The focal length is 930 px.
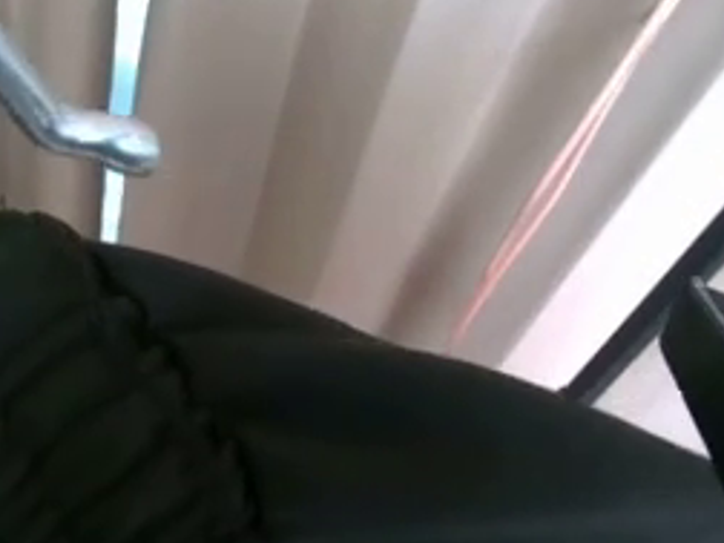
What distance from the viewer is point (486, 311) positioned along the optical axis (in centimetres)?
81.2

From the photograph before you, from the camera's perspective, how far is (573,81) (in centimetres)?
64.0

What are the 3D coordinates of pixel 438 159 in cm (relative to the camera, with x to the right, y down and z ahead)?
(5.8, -8.6, 74.2)

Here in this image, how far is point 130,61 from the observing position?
69.0 cm

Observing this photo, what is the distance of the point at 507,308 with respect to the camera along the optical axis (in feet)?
2.604

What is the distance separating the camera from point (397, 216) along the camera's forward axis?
31.44 inches

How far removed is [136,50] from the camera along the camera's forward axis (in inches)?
26.78

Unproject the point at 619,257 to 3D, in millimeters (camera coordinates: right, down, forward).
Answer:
(188, -9, 707)

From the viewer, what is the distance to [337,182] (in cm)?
74.1

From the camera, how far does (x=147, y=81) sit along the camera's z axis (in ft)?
2.273

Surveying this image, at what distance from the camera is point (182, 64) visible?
68.7 cm

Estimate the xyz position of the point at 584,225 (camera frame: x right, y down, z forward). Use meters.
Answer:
(0.160, -0.031, 0.697)

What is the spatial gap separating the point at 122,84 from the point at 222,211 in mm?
172
